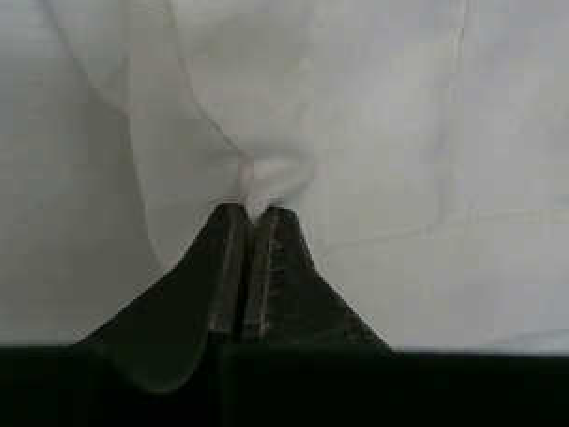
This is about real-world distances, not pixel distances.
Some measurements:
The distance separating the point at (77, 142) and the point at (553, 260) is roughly 15 cm.
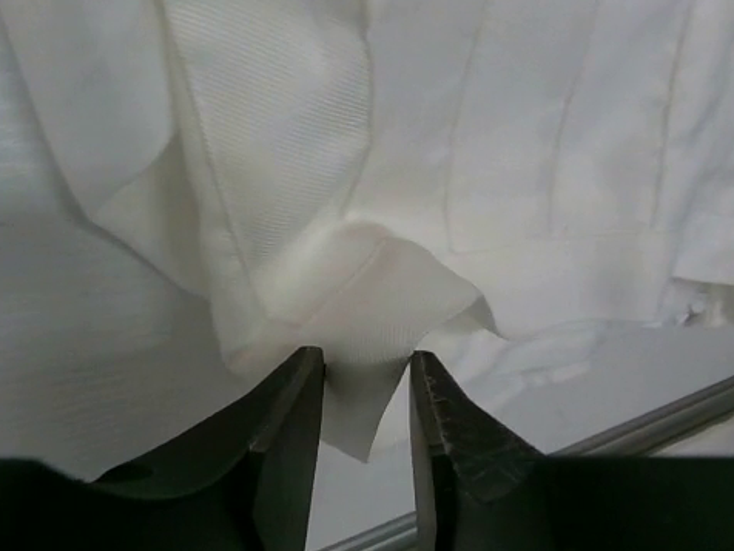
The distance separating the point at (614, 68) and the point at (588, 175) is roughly 4 cm.
